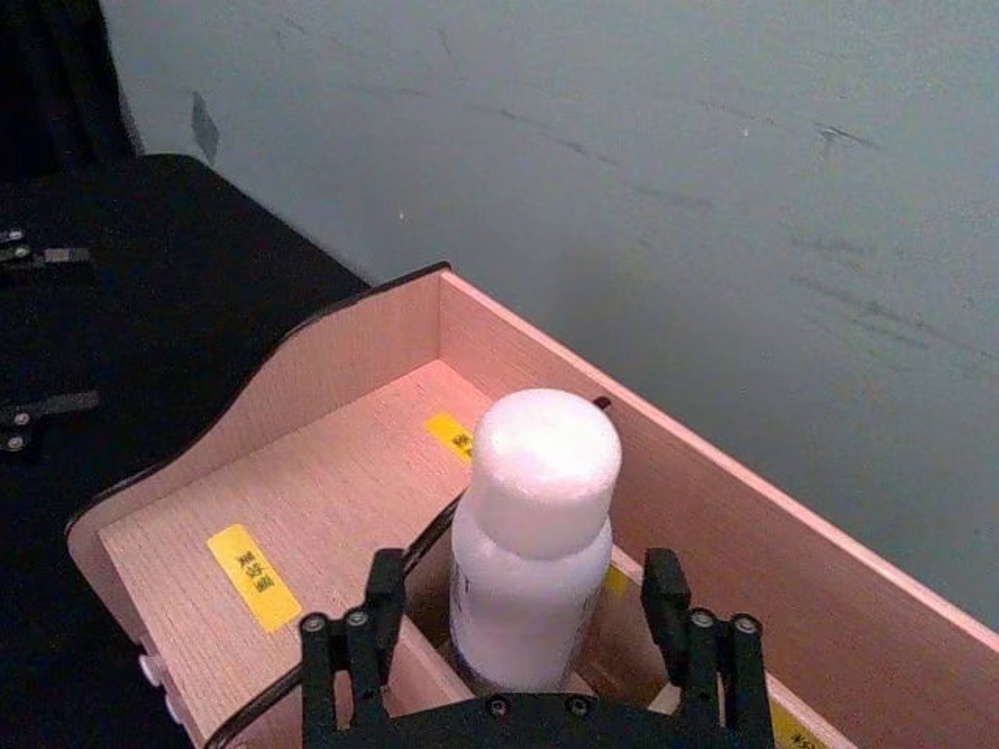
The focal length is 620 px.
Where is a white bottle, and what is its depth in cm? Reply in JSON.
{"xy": [533, 523], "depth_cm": 13.9}
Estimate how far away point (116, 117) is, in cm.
79.7
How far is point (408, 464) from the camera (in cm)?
27.3
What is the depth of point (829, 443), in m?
0.290
